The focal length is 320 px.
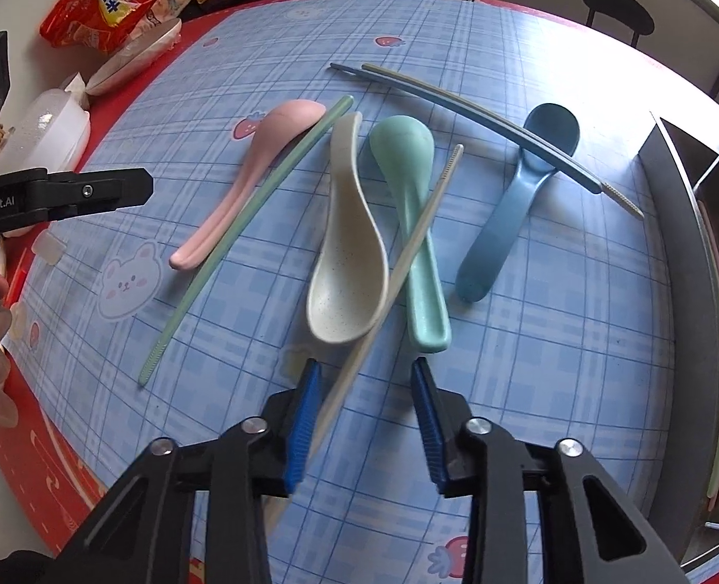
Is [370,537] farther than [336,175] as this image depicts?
No

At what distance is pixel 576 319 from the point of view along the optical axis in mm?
127

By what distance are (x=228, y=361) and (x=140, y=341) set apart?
0.066 metres

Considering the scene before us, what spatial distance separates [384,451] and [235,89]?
300mm

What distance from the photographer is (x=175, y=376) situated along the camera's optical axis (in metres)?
0.144

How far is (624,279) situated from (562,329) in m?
0.056

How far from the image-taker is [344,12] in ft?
0.908

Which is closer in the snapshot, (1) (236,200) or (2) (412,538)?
(2) (412,538)

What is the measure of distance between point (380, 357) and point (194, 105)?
0.925 ft

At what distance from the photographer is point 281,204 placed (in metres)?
0.172

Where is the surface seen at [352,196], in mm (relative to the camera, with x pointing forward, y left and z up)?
(146, 3, 45)

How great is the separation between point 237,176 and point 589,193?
0.736ft

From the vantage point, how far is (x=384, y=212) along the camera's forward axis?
0.525 feet

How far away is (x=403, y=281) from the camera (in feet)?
0.463

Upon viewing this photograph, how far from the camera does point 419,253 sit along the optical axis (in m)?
0.142

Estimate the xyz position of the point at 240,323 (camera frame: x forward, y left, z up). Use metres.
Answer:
(0.149, 0.059, -0.016)

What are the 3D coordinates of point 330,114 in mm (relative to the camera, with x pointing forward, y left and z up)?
(186, 20, 117)

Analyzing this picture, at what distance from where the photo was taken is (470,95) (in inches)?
7.46

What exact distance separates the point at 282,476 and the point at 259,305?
10.0 cm

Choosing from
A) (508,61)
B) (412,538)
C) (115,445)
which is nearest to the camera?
(412,538)

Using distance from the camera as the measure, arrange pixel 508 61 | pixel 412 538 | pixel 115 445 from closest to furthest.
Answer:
pixel 412 538 → pixel 115 445 → pixel 508 61

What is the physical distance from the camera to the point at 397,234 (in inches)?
6.09
